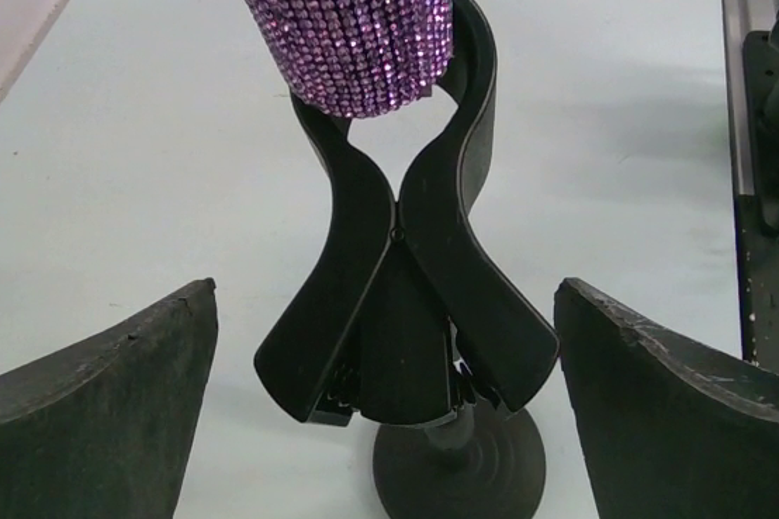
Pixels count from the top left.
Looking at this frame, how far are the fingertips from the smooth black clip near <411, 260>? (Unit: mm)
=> 42 millimetres
